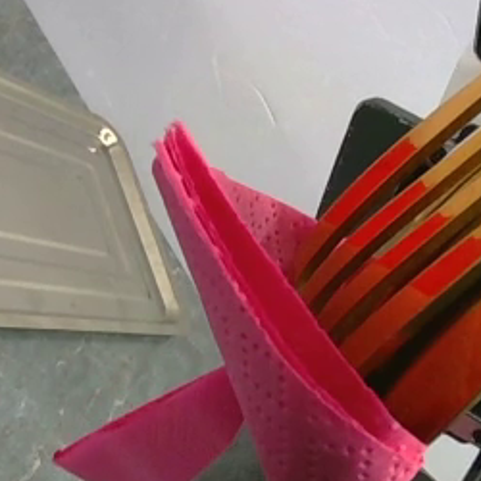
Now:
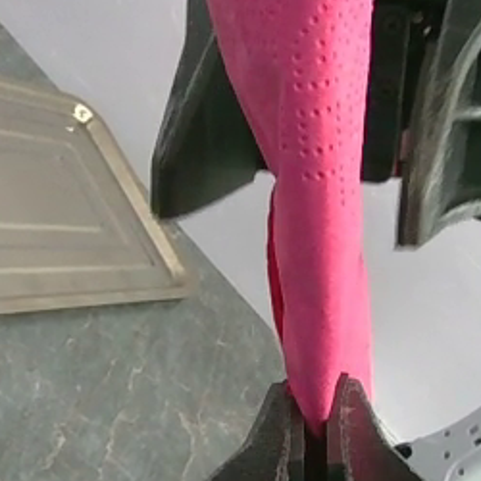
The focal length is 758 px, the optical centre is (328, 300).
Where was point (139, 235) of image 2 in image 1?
[141, 266]
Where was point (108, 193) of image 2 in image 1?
[119, 219]
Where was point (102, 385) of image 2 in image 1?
[84, 413]
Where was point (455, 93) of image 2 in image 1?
moved
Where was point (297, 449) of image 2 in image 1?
on the gripper
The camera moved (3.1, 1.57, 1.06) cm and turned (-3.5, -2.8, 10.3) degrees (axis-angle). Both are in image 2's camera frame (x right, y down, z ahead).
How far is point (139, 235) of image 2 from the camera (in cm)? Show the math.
Same point in image 1: (141, 266)
Lens distortion: small
Corrected for the turn = (141, 266) rotated by (3.5, 2.8, -10.3) degrees = (172, 251)
Parallax in x = 172 - 139 = 33 px
Pixels from centre = 172 - 328 = -156 px
Depth = (focal length · move right - pixels from centre · move ahead) / parallax = (758 · 3.1 - (-156) · 1.06) / 33 = (2349.8 - (-165.36)) / 33 = 2515.16 / 33 = 76.2 cm
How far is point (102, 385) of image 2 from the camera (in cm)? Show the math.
Same point in image 1: (84, 413)
Lens distortion: small
Corrected for the turn = (84, 413) rotated by (3.5, 2.8, -10.3) degrees = (145, 403)
Parallax in x = 145 - 102 = 43 px
Pixels from centre = 145 - 328 = -183 px
Depth = (focal length · move right - pixels from centre · move ahead) / parallax = (758 · 3.1 - (-183) · 1.06) / 43 = (2349.8 - (-193.98)) / 43 = 2543.78 / 43 = 59.2 cm
